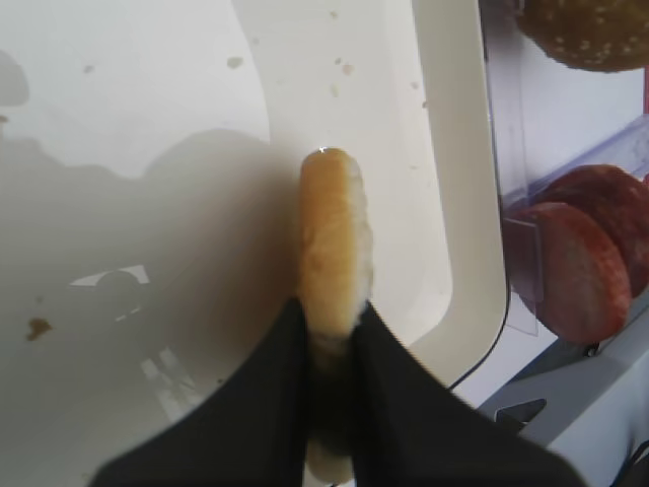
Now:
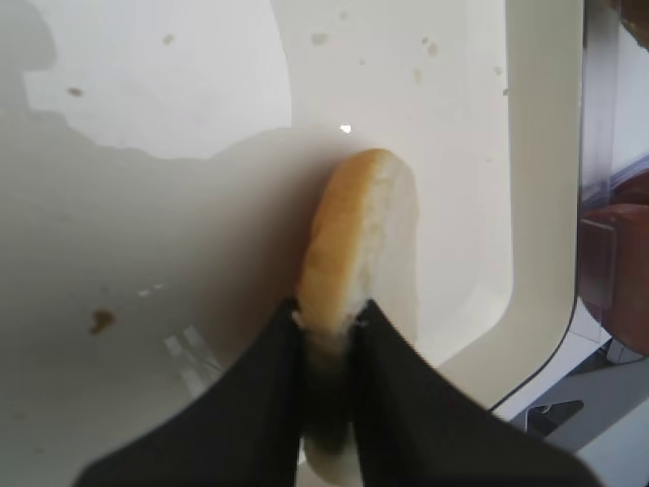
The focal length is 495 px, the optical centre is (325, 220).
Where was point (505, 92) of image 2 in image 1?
[424, 105]
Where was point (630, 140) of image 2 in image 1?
[556, 143]
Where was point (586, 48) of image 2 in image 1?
[488, 60]
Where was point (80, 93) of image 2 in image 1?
[6, 119]
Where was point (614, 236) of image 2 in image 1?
[536, 232]
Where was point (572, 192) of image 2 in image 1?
[492, 192]
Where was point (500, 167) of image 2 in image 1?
[427, 173]
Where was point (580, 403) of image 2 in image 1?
[544, 401]
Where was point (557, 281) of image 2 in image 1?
[489, 277]
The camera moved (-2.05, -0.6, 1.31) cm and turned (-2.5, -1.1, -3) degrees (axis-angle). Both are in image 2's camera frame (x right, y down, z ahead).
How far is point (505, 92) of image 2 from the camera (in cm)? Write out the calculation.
In image 1: (424, 105)
Lens distortion: small
Without the rotation = (424, 105) rotated by (2.5, 1.1, 3) degrees = (442, 87)
Disparity in x = 442 - 505 = -63 px
Pixels from centre = 442 - 325 = 117 px
Depth = (focal length * move right - pixels from centre * move ahead) / disparity = (495 * (-2.05) - 117 * 1.31) / (-63) = (-1014.75 - 153.27) / (-63) = -1168.02 / (-63) = 18.5 cm
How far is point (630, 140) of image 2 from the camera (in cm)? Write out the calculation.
In image 1: (556, 143)
Lens distortion: small
Without the rotation = (556, 143) rotated by (2.5, 1.1, 3) degrees = (574, 133)
Disparity in x = 574 - 630 = -56 px
Pixels from centre = 574 - 325 = 249 px
Depth = (focal length * move right - pixels from centre * move ahead) / disparity = (495 * (-2.05) - 249 * 1.31) / (-56) = (-1014.75 - 326.19) / (-56) = -1340.94 / (-56) = 23.9 cm
